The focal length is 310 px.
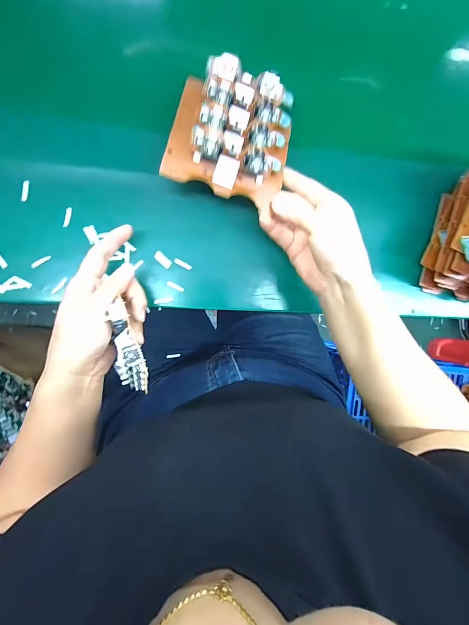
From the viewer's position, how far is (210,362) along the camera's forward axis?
1.443ft

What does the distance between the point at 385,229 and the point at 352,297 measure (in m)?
0.59

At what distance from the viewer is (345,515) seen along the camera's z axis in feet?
0.59

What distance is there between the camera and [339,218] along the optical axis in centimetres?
30.7

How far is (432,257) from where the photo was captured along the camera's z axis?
1.248 ft

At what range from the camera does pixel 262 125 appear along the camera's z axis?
0.28m

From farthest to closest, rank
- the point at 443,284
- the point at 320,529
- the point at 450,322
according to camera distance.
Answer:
the point at 450,322 → the point at 443,284 → the point at 320,529

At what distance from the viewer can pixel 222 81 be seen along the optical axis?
0.930ft

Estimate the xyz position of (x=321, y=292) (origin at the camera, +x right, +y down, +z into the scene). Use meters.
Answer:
(0.089, -0.020, 0.314)

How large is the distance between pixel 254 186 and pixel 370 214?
0.60 metres

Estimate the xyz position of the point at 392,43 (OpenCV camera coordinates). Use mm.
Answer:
(336, -572, 650)

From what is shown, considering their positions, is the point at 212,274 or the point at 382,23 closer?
the point at 212,274

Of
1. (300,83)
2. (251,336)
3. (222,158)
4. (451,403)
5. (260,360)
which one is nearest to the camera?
(222,158)

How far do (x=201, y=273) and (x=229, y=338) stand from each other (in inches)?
7.24

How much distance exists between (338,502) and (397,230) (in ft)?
2.44

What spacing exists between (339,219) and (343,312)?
9.3 centimetres

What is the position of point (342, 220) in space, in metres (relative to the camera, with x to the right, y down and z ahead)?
(0.107, -0.092, 0.304)

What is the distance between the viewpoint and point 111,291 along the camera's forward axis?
285 millimetres

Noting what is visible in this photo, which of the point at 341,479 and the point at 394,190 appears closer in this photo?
the point at 341,479

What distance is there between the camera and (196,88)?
12.42 inches

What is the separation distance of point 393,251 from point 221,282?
0.58m

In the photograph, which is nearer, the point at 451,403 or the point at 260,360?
the point at 451,403

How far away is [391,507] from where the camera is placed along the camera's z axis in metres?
0.18
